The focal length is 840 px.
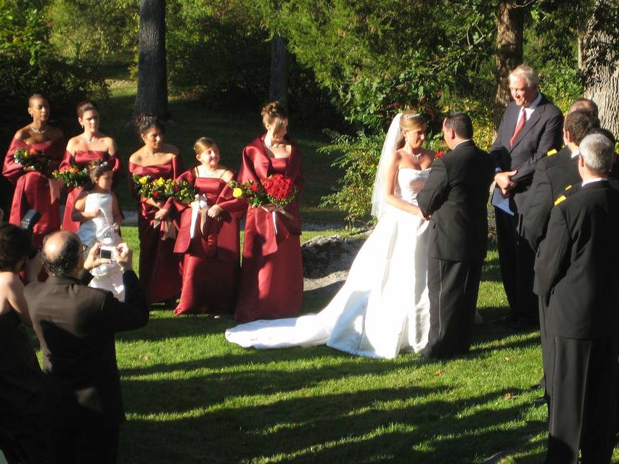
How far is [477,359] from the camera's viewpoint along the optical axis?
7668 millimetres

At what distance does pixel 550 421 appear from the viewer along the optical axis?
5067 mm

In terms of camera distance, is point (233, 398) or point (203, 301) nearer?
point (233, 398)

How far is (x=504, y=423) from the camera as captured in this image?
6107 mm

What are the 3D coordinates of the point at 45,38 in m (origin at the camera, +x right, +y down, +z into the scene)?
(-8.20, -6.03, 26.37)

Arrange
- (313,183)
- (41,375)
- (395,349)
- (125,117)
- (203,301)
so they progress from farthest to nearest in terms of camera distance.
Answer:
(125,117)
(313,183)
(203,301)
(395,349)
(41,375)

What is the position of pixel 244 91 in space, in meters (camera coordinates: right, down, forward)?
(-2.38, -5.18, 31.18)

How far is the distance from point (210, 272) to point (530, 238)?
4908mm

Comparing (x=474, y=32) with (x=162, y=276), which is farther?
(x=474, y=32)

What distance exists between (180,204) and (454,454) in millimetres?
5152

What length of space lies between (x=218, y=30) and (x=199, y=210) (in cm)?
2293

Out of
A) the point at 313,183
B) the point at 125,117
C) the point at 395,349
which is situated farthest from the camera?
the point at 125,117

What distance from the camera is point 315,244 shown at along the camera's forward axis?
1155cm

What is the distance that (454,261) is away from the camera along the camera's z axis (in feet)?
24.5

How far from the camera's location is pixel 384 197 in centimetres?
832

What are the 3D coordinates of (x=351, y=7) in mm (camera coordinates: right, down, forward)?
(625, -3333, 12523)

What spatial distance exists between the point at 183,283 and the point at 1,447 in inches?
193

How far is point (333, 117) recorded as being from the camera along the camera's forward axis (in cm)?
3022

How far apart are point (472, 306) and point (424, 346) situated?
625 millimetres

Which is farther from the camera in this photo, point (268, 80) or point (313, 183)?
point (268, 80)

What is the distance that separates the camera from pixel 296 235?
9.64 metres

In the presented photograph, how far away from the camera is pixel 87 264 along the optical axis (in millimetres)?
5073

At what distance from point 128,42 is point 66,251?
107ft
